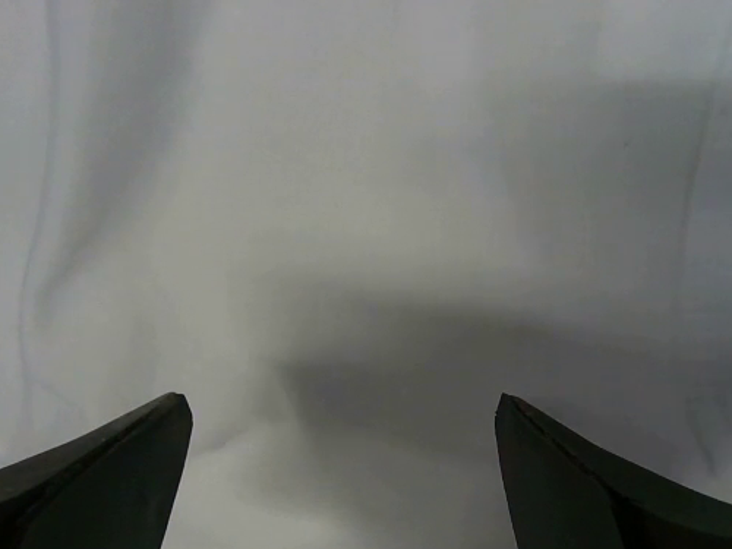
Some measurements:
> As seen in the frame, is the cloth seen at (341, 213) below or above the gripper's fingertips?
The cloth seen at (341, 213) appears above the gripper's fingertips in the frame.
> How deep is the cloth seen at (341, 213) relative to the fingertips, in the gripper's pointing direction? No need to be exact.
Looks like 2 in.
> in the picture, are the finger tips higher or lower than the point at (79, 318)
In the picture, the finger tips appear lower than the point at (79, 318).
